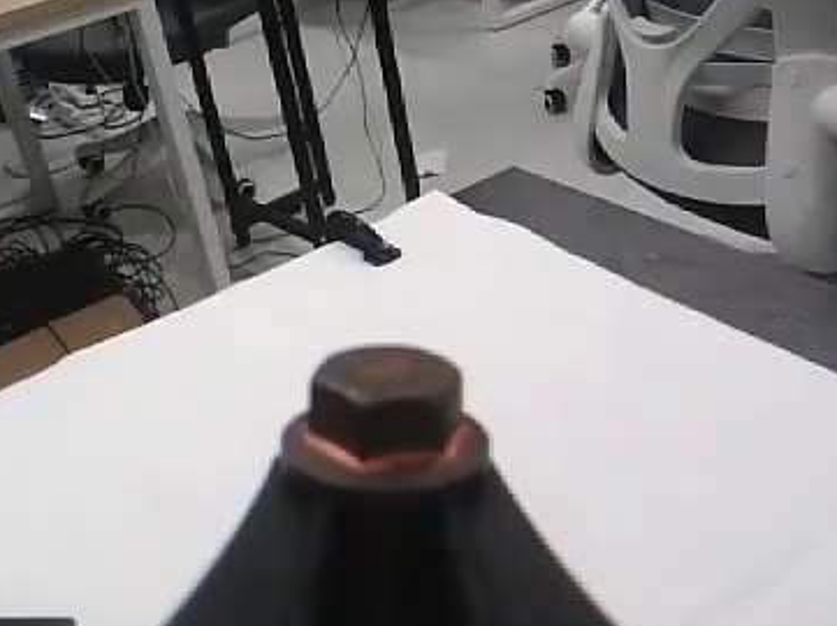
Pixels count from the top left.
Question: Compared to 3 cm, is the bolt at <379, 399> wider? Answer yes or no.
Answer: No.

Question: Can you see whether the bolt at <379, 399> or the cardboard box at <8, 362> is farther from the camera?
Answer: The cardboard box is further away.

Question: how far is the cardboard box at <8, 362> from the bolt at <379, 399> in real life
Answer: They're about 190.3 cm apart.

